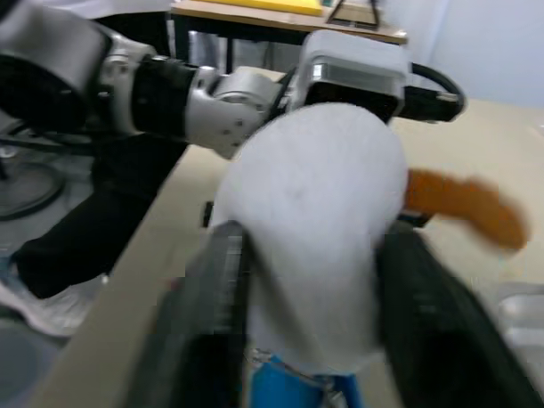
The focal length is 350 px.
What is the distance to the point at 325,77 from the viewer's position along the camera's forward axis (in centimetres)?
14.0

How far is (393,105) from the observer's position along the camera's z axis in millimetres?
145

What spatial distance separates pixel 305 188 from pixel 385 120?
3.51 inches

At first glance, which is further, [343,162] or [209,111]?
[209,111]

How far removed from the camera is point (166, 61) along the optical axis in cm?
23.8

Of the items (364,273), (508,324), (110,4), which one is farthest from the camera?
(110,4)

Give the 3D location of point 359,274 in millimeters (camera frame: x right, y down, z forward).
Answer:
(19, 15, 75)

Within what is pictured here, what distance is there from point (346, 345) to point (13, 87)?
250 mm

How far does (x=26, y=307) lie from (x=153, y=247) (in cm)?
71.0

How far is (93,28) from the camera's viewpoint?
0.23m

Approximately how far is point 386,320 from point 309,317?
17 millimetres

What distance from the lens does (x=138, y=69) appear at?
0.23 metres

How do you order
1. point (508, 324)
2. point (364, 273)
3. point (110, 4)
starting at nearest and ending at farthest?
point (364, 273) → point (508, 324) → point (110, 4)

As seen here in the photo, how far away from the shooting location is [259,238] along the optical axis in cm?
8.2

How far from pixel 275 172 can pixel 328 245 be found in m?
0.02

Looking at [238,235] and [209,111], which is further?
[209,111]

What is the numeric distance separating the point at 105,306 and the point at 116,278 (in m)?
0.02

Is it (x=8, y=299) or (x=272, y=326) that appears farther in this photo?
(x=8, y=299)

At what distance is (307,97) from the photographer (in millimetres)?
150

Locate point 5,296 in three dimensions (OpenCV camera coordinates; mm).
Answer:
(-582, 202, 748)

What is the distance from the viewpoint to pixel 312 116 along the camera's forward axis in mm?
95

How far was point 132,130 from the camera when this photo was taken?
0.25m

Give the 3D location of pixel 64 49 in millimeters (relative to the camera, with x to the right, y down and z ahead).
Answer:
(-131, -98, 216)
